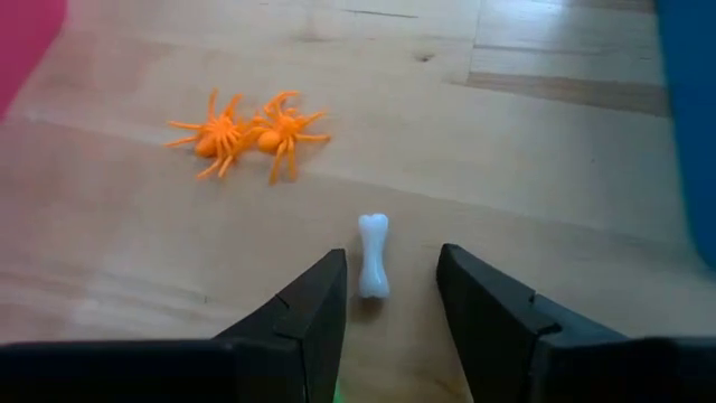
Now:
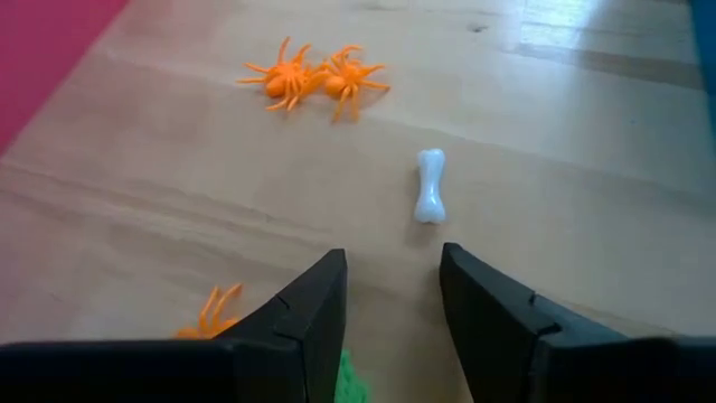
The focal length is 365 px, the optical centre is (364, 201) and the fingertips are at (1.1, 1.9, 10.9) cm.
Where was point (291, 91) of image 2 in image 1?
[223, 150]
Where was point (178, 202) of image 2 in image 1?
[108, 286]
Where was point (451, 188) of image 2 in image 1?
[398, 252]
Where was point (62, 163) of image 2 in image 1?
out of view
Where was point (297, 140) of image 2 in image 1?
[232, 208]
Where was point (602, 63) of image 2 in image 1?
[563, 90]
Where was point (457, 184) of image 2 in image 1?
[404, 246]
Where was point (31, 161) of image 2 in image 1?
out of view
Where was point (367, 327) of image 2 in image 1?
out of view
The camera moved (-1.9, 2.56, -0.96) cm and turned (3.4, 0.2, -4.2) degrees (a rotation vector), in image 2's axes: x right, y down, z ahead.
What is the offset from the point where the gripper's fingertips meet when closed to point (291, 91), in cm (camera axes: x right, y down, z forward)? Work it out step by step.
In image 1: (223, 150)
Lens distortion: small
Corrected for the turn = (223, 150) rotated by (-3.4, -0.2, 4.2) degrees = (226, 162)
Shift in y = 162 - 91 = 71 px
Pixels from centre = 162 - 201 = -39 px
Depth = (focal length * move down - pixels from centre * move ahead) / shift = (365 * 2.56 - (-39) * (-0.96)) / 71 = (934.4 - 37.44) / 71 = 896.96 / 71 = 12.6 cm
Right of the camera = (x - centre x) * depth / focal length = (291 - 364) * 12.6 / 365 = -2.5 cm
Down from the camera = (y - centre y) * depth / focal length = (91 - 201) * 12.6 / 365 = -3.8 cm
Offset = (right, down, depth) - fingertips = (-2.5, -3.8, 12.6) - (1.1, 1.9, 10.9) = (-3.6, -5.7, 1.7) cm
Would the fingertips close on that exact spot? no
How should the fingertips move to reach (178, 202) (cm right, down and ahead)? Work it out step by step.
In image 1: (108, 286)
Lens distortion: small
Corrected for the turn = (108, 286) rotated by (-3.4, -0.2, 4.2) degrees = (96, 290)
Shift in y = 290 - 202 = 88 px
Pixels from centre = 290 - 201 = 89 px
Depth = (focal length * move down - pixels from centre * move ahead) / shift = (365 * 2.56 - 89 * (-0.96)) / 88 = (934.4 - (-85.44)) / 88 = 1019.84 / 88 = 11.6 cm
Right of the camera = (x - centre x) * depth / focal length = (178 - 364) * 11.6 / 365 = -5.9 cm
Down from the camera = (y - centre y) * depth / focal length = (202 - 201) * 11.6 / 365 = 0.0 cm
Offset = (right, down, depth) - fingertips = (-5.9, 0.0, 11.6) - (1.1, 1.9, 10.9) = (-7.0, -1.9, 0.7) cm
Would the fingertips close on that exact spot? no
